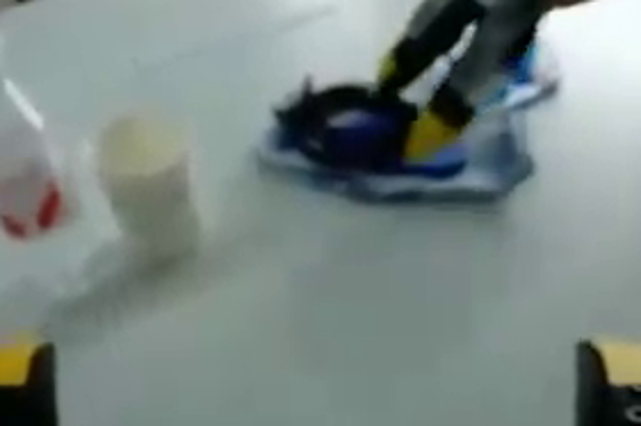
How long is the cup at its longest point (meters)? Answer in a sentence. The object referred to as the cup is roughly 0.098 m long.
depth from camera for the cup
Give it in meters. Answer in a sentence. The camera's distance to the cup comes out to 0.300 m.
